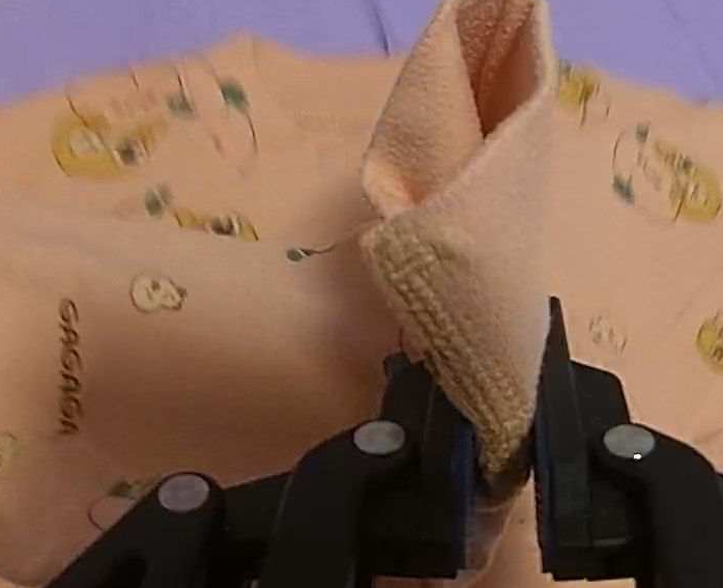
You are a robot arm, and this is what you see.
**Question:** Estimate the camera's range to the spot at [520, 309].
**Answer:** The camera is 8.2 centimetres from the spot at [520, 309].

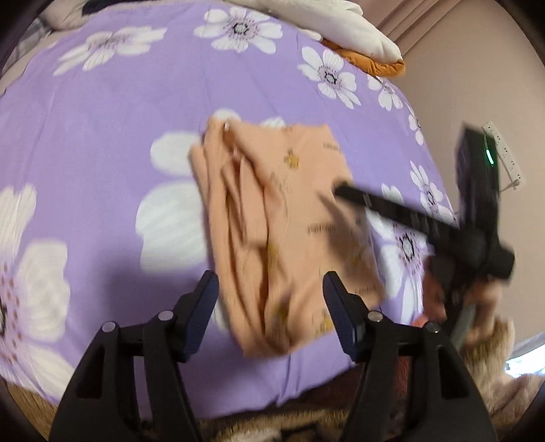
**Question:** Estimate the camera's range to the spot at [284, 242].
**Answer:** The camera is 16.9 centimetres from the spot at [284, 242].

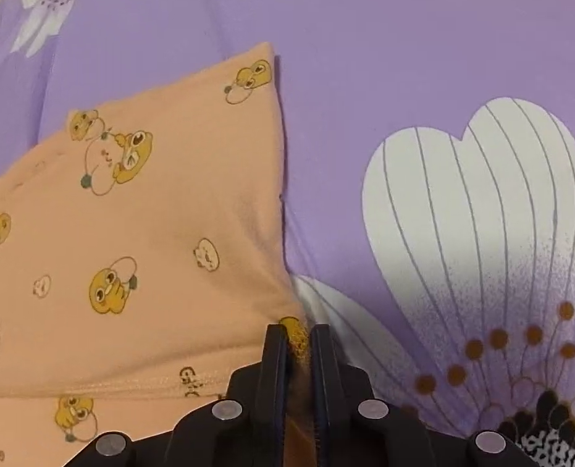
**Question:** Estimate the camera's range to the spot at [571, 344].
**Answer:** The camera is 8.8 centimetres from the spot at [571, 344].

